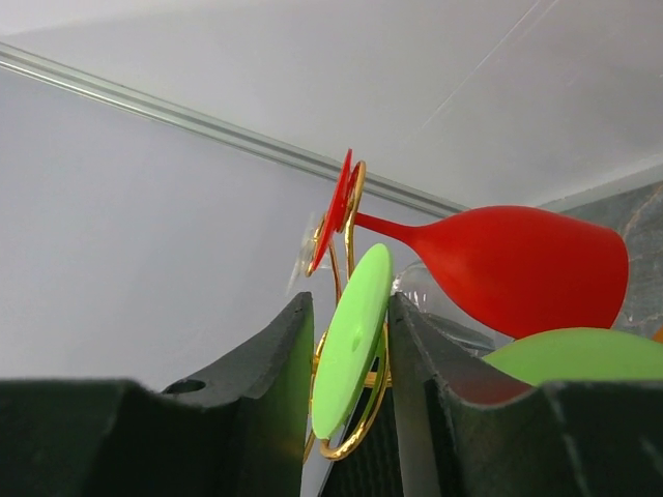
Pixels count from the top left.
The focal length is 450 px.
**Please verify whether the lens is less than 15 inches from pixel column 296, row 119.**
no

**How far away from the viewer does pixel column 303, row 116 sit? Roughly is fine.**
approx. 66 centimeters

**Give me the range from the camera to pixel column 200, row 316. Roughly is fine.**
approx. 74 centimeters

